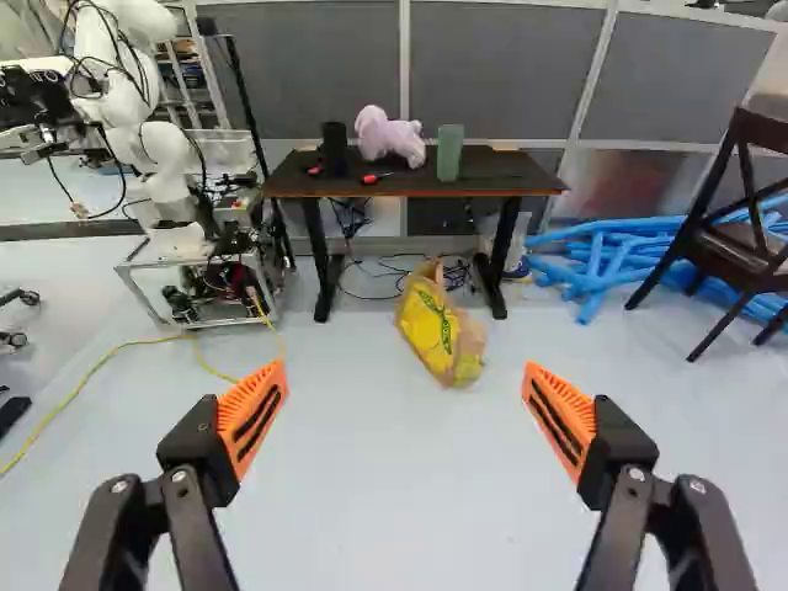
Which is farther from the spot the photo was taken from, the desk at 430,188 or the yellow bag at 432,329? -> the yellow bag
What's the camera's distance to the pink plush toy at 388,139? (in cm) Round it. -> 112cm
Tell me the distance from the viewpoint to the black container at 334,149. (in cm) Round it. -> 103cm
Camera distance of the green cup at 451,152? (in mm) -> 994mm
